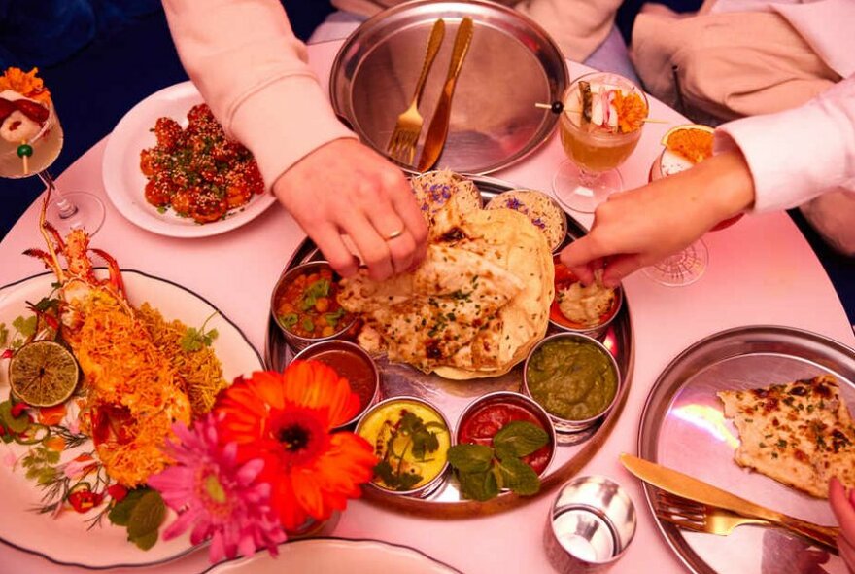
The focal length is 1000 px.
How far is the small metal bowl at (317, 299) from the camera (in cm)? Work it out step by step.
Endpoints: (298, 265), (331, 340)
True span ≈ 8.2 cm
Apparent span = √((331 − 298)² + (340 − 265)²) = 82 px
Depth = focal length × true span ÷ apparent span = 1000 × 8.2 ÷ 82 = 100.0 cm
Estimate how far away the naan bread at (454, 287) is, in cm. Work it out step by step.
Endpoints: (339, 296), (554, 295)
True span ≈ 21.3 cm
Apparent span = √((554 − 339)² + (296 − 295)²) = 215 px
Depth = focal length × true span ÷ apparent span = 1000 × 21.3 ÷ 215 = 99.1 cm
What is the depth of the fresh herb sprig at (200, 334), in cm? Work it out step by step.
Endpoints: (217, 312), (181, 349)
True span ≈ 5.1 cm
Apparent span = √((217 − 181)² + (349 − 312)²) = 52 px
Depth = focal length × true span ÷ apparent span = 1000 × 5.1 ÷ 52 = 98.1 cm
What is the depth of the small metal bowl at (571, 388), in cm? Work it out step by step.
Endpoints: (541, 340), (604, 416)
True span ≈ 9.4 cm
Apparent span = √((604 − 541)² + (416 − 340)²) = 99 px
Depth = focal length × true span ÷ apparent span = 1000 × 9.4 ÷ 99 = 94.9 cm
